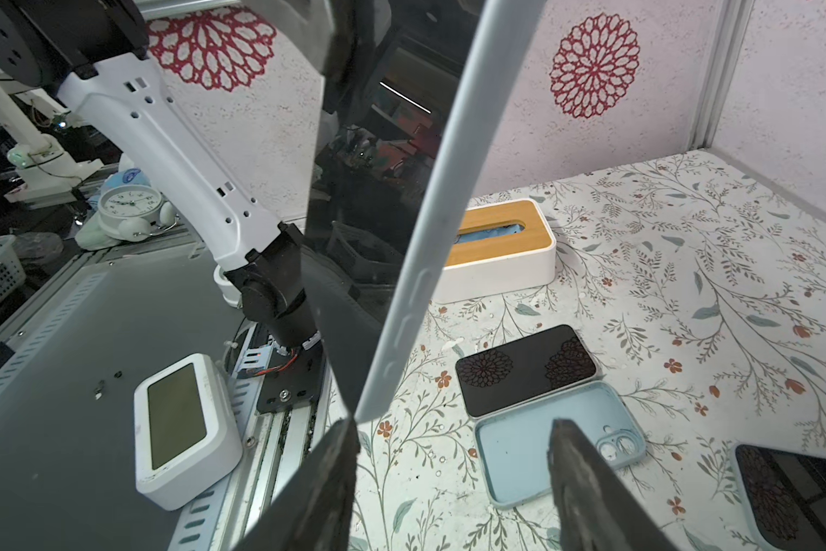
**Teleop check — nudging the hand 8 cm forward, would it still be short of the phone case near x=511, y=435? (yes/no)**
Yes

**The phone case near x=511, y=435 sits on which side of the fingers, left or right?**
Right

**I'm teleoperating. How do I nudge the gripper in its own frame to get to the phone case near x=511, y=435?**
5.4 cm right, then 23.9 cm down, then 17.8 cm forward

